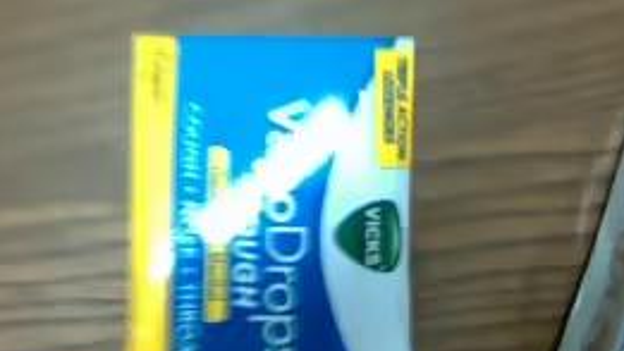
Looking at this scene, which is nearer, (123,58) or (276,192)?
(276,192)

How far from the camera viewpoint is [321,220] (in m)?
0.218

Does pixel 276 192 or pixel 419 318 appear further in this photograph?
pixel 419 318

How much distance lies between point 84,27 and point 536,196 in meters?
0.155

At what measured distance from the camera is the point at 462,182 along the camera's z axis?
25.1 centimetres

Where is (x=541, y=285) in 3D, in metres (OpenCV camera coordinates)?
(0.072, 0.034, 0.253)

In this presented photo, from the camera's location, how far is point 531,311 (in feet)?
0.830

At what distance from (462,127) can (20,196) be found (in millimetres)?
144

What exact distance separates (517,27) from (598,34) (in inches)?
1.04

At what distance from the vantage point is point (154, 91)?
21.9 cm

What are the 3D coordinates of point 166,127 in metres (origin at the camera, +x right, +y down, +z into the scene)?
(-0.042, -0.014, 0.219)

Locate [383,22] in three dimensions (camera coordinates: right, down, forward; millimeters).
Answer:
(23, -50, 249)

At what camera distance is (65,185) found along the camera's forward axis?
248mm

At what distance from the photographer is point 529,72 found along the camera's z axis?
0.822 feet

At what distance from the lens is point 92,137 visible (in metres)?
0.248

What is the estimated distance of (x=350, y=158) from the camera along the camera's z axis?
0.218 meters

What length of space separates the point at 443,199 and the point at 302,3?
77 mm

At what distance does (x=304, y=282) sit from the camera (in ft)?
0.715

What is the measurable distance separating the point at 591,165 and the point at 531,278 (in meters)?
0.040
